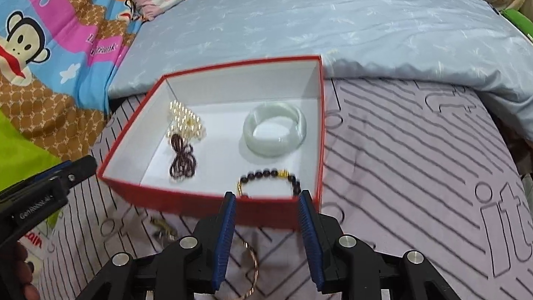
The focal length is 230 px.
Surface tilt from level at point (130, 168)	89°
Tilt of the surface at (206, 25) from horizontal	2°
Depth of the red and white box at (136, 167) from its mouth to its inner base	0.064 metres
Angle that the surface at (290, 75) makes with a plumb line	3°
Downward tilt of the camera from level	51°
